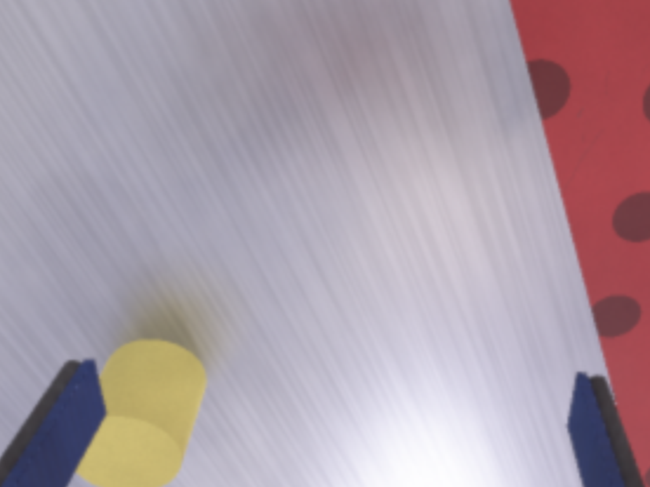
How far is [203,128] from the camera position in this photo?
139mm

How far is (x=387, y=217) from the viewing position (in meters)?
0.148

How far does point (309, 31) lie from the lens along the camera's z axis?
124mm

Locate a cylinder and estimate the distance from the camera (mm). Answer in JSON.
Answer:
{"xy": [144, 417], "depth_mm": 156}

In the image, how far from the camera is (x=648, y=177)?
0.451 feet

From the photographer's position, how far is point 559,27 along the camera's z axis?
120 mm

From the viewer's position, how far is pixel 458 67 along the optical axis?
12.6 cm

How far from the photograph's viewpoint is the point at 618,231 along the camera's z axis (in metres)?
0.146

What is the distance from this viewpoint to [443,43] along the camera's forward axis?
0.404 feet
